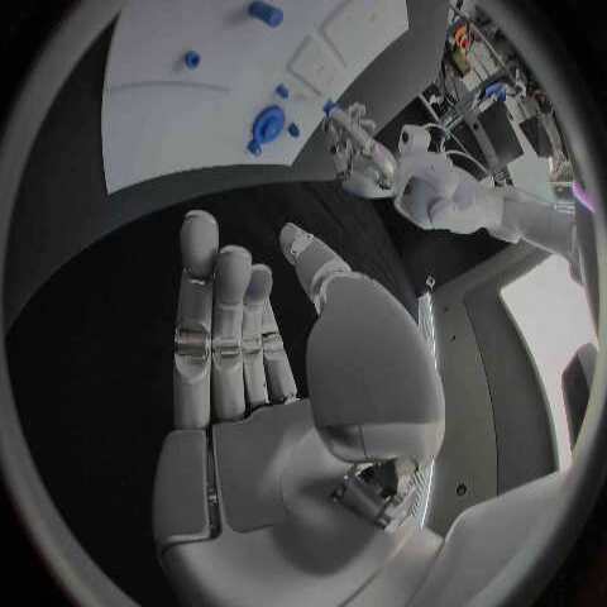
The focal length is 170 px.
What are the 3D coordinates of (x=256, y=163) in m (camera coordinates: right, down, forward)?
(-0.085, -0.222, 0.291)

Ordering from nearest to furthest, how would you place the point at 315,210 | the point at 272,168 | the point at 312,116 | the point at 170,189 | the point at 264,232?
1. the point at 170,189
2. the point at 312,116
3. the point at 272,168
4. the point at 264,232
5. the point at 315,210

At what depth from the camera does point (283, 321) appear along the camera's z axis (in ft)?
2.413

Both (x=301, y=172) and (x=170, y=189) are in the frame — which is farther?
(x=301, y=172)

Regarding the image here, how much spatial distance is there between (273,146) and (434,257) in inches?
99.61

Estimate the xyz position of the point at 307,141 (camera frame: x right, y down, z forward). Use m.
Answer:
(0.023, -0.312, 0.341)

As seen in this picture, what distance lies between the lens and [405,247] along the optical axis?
210.3cm

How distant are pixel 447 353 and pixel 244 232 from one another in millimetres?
2128

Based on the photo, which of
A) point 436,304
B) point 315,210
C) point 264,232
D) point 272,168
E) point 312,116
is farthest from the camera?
point 436,304

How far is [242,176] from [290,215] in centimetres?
68.2

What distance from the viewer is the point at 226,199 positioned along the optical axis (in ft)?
2.329

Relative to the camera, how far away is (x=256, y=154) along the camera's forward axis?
245 millimetres

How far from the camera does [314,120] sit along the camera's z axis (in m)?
0.277

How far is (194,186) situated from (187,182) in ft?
0.054

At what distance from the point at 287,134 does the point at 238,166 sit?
109 mm

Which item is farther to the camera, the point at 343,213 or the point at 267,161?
the point at 343,213

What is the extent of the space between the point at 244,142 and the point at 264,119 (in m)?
0.048

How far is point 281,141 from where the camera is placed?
0.279m

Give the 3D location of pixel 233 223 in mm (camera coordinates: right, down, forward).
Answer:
(-293, -287, 703)

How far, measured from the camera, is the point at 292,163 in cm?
38.8

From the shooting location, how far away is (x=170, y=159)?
0.511 ft

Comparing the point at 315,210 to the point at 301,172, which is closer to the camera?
the point at 301,172

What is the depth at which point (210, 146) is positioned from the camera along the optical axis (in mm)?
188
